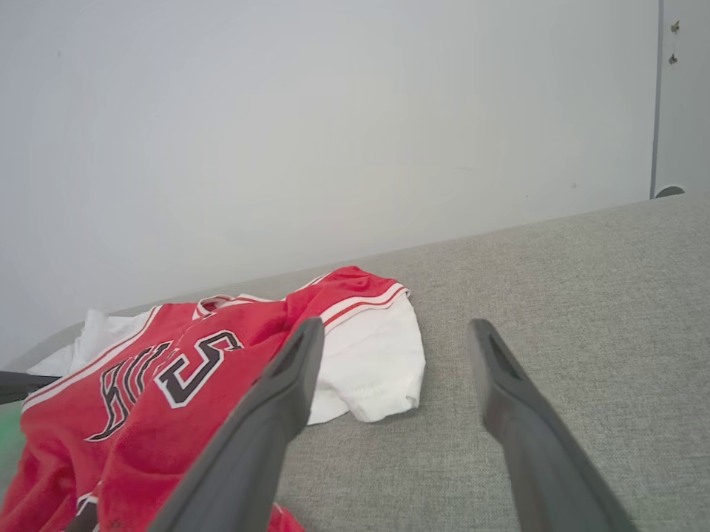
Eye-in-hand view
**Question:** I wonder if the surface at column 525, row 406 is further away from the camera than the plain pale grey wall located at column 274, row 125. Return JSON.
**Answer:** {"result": false}

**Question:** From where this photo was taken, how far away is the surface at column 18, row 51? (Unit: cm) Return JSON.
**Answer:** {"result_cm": 56.8}

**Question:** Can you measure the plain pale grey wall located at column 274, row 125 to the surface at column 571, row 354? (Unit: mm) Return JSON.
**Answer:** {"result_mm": 497}

